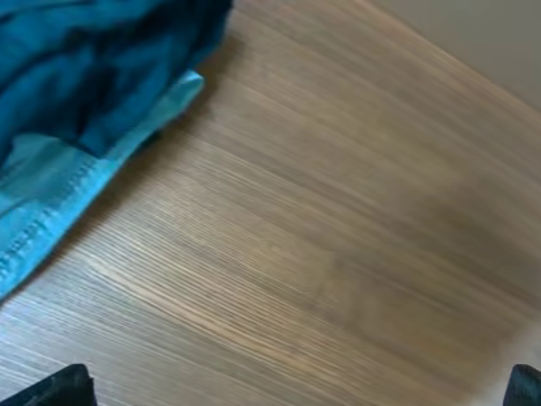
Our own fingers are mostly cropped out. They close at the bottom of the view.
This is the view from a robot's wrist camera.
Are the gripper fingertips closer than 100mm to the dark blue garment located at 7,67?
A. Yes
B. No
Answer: B
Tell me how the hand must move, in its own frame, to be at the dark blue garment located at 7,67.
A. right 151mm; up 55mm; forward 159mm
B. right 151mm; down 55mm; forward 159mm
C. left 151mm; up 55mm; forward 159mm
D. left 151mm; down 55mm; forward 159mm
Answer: C
